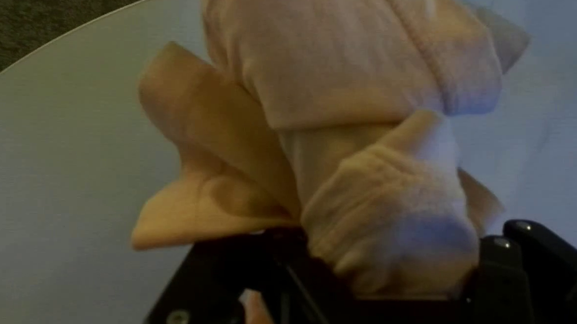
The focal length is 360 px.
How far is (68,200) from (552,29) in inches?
16.31

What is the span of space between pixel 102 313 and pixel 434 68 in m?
0.37

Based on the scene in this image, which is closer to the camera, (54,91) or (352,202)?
(352,202)

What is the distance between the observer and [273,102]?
113mm

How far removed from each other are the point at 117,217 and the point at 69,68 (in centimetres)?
13.7

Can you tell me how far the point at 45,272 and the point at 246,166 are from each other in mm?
333

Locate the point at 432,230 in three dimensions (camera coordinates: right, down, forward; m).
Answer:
(0.039, 0.019, 0.098)

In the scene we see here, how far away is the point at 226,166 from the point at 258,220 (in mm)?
24

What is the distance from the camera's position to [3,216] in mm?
350

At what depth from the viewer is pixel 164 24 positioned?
29.2cm

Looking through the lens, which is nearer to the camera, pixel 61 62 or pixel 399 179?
pixel 399 179

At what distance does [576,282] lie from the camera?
0.10m

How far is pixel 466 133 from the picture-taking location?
10.60 inches

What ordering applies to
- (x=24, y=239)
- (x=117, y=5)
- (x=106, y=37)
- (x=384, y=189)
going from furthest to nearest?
(x=117, y=5) → (x=24, y=239) → (x=106, y=37) → (x=384, y=189)

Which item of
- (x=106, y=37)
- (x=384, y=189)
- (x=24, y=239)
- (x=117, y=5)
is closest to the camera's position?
(x=384, y=189)

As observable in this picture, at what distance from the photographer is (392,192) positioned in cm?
9.7

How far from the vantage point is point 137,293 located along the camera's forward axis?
0.34 m

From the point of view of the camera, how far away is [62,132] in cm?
32.4

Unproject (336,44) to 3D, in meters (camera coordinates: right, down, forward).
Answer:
(0.015, -0.036, 0.111)

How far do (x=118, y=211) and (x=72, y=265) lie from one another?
0.258 feet

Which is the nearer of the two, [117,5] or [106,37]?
[106,37]

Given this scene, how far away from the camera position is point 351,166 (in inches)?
3.98

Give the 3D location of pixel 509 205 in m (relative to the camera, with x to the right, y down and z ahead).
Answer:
(0.166, 0.033, 0.274)
